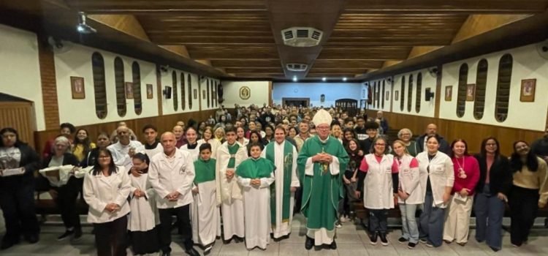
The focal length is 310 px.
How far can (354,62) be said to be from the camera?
40.2 ft

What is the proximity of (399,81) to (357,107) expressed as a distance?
7.66 metres

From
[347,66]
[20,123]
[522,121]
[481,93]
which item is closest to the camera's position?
[20,123]

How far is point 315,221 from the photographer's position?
12.3ft

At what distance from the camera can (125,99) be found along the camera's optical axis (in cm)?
838

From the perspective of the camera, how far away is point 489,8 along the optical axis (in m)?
4.49

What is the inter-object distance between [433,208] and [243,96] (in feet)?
54.6

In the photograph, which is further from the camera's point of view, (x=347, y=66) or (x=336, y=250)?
(x=347, y=66)

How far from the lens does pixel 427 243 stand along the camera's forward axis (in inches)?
152

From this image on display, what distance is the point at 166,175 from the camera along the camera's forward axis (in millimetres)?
3318

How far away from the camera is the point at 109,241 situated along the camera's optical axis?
321 cm

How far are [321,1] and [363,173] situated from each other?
2292 millimetres

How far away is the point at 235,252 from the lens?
369cm

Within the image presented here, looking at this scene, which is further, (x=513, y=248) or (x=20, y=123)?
(x=20, y=123)

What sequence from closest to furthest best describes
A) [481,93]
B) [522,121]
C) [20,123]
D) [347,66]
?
1. [20,123]
2. [522,121]
3. [481,93]
4. [347,66]

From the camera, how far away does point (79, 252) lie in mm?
3658

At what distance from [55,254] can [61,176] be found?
0.91 m

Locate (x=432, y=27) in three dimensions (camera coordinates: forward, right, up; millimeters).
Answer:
(6586, 3403, 2152)

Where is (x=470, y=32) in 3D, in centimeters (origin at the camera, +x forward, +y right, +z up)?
(632, 405, 196)

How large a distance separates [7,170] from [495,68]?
373 inches

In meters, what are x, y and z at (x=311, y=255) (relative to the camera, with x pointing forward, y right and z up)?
(3.64, 0.45, -1.51)

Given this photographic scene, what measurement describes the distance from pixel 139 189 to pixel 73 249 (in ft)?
4.24
